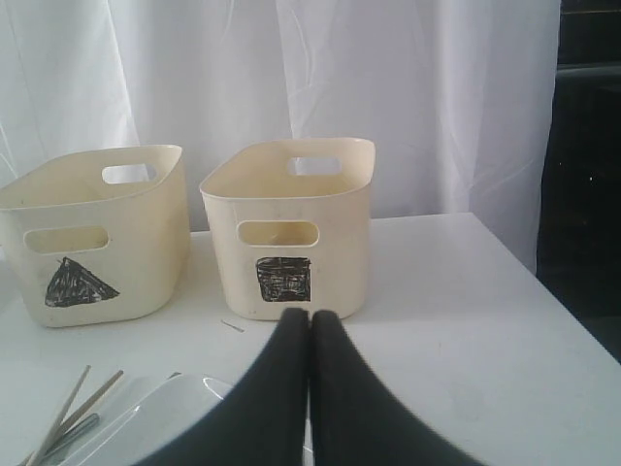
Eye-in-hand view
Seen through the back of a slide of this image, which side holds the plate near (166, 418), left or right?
right
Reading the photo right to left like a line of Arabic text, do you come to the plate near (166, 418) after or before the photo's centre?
after
